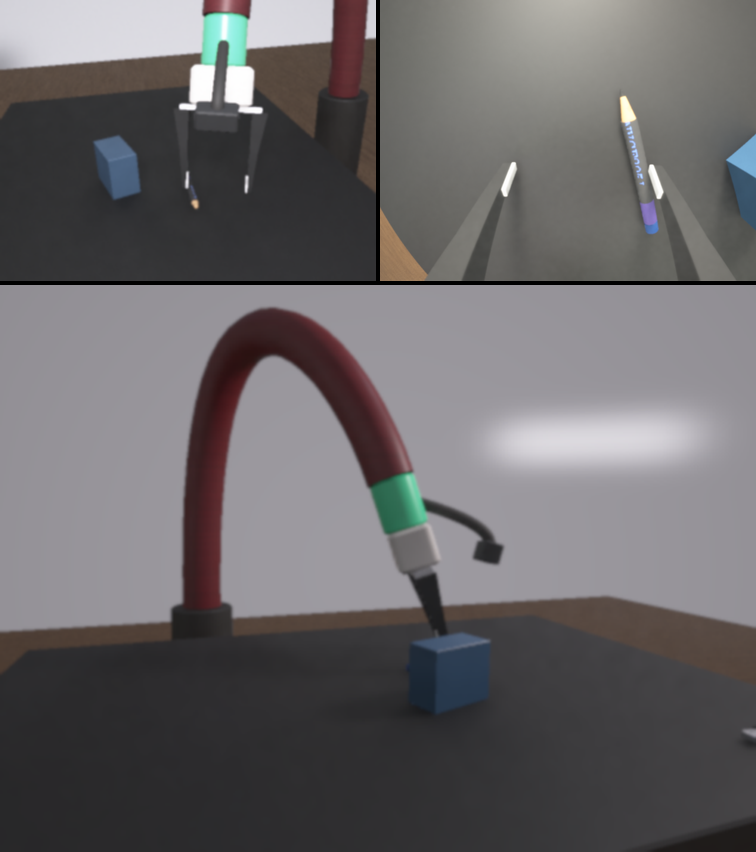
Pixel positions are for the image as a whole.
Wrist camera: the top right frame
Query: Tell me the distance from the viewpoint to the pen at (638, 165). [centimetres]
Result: 10.6 centimetres from the camera.
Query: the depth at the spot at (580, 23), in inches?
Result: Depth: 3.8 inches.
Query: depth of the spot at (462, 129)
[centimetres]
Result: Depth: 11.2 centimetres.
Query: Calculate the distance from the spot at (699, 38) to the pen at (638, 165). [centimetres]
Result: 8.1 centimetres
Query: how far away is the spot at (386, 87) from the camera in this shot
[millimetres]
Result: The depth is 106 millimetres.
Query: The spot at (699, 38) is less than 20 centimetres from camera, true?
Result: yep
